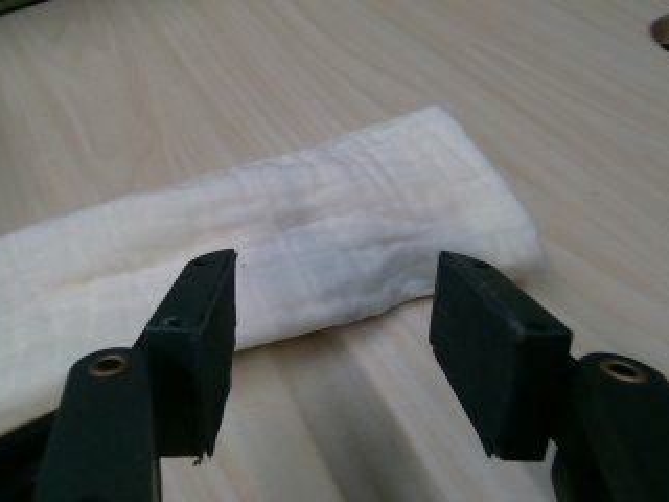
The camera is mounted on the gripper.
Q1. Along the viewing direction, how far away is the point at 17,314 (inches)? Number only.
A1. 5.9

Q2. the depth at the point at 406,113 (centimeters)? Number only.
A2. 21.1

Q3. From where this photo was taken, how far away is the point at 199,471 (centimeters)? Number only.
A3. 12.5

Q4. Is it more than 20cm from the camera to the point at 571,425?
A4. no

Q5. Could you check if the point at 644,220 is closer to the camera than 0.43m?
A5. yes

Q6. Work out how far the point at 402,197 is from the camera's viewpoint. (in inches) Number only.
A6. 6.8

